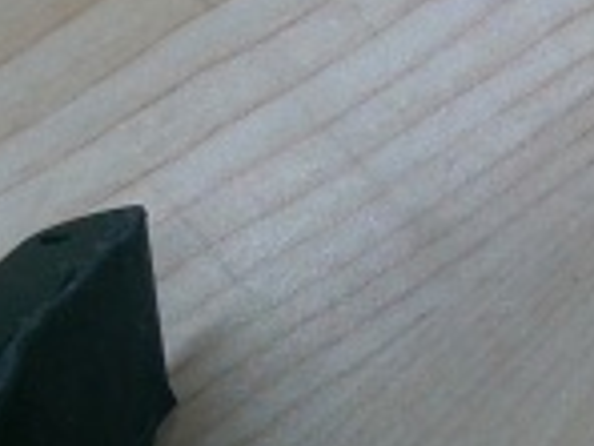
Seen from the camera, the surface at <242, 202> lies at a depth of 0.11m.
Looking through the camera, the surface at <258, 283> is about 0.11m away.
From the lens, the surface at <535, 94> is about 0.12m away.
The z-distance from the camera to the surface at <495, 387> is 0.10m.
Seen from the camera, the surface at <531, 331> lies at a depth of 0.10m.
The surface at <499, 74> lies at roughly 0.12m from the camera.
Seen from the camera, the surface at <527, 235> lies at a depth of 0.11m.
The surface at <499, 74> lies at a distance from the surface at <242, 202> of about 0.04m.
